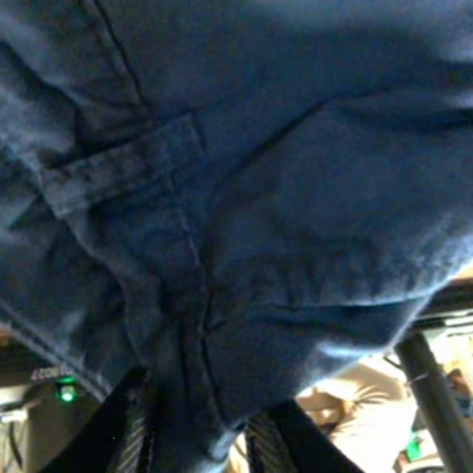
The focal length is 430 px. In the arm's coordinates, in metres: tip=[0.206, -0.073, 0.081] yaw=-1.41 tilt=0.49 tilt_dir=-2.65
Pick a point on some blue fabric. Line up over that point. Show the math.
Blue fabric: at (199, 179)
Going straight down, the gripper lands at: (158, 157)
Offset right in the picture: about 0.013 m
Offset up in the picture: about -0.009 m
Picture right, in the arm's axes = (cos(yaw), sin(yaw)) = (cos(-1.41), sin(-1.41)) = (0.160, -0.987)
Picture up, in the arm's axes = (-sin(yaw), cos(yaw)) = (0.987, 0.160)
Move = offset right * picture right + offset up * picture up = 0.013 * (0.160, -0.987) + (-0.009) * (0.987, 0.160) = (-0.007, -0.014) m
Goal = tip + move = (0.206, -0.073) + (-0.007, -0.014) = (0.199, -0.087) m
Length of the move = sqrt((-0.007)^2 + (-0.014)^2) = 0.016 m
Already lined up (within 0.02 m)? 0.016 < 0.02, so yes
